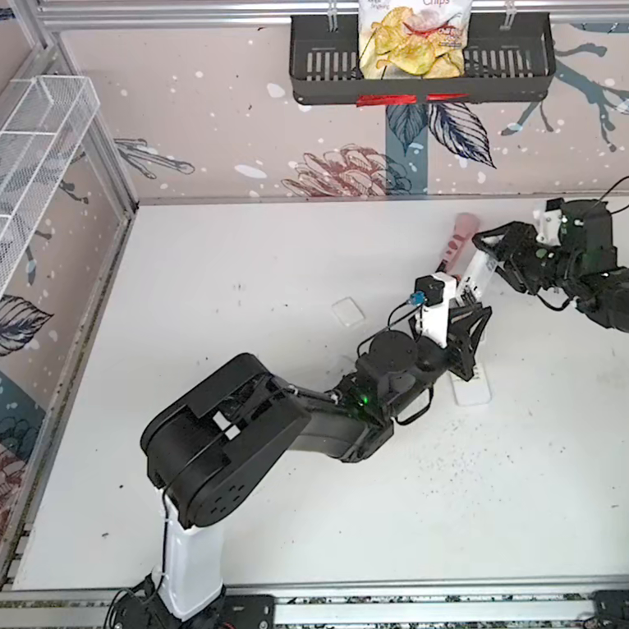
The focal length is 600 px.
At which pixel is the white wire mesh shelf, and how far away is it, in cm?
(39, 126), 91.3 cm
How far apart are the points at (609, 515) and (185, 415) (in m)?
0.63
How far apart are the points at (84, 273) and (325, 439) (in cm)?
74.4
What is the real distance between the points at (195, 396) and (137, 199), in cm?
85.2
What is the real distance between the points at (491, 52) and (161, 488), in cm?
78.1
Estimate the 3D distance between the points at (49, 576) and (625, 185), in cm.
89.8
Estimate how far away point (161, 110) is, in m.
1.12
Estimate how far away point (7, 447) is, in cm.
88.7
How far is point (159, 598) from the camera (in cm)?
63.3
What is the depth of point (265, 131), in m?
1.15
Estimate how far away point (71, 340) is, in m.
1.08
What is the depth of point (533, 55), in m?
0.96
